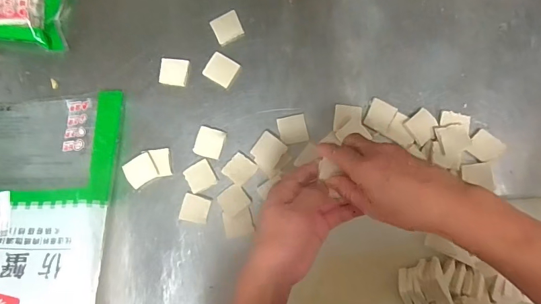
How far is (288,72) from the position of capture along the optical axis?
604mm

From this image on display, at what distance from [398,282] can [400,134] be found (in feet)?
0.698

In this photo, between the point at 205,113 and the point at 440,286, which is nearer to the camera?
the point at 440,286

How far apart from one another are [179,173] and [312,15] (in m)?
0.324

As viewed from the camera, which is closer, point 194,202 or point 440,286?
point 440,286

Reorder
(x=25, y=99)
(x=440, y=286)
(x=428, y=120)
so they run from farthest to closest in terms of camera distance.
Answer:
(x=25, y=99) > (x=428, y=120) > (x=440, y=286)

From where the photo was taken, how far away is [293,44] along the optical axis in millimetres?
604

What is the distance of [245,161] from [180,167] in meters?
0.103

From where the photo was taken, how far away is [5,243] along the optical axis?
0.558 metres

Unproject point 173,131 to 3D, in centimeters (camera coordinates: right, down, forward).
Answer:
(-15.4, -3.2, 61.0)

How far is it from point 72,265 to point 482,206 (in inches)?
20.44

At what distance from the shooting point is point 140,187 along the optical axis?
0.606m

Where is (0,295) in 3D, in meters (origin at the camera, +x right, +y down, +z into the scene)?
(-0.367, 0.195, 0.523)

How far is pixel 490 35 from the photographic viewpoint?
577mm

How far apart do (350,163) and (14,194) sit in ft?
1.650

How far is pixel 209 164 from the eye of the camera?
60.1 centimetres

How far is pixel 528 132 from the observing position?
0.565 m

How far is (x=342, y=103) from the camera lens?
588mm

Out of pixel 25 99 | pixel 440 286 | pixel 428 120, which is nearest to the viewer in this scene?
pixel 440 286

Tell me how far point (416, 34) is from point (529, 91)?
18.2cm

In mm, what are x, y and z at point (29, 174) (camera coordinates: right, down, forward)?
(-380, 36, 608)

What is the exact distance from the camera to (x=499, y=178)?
0.573m
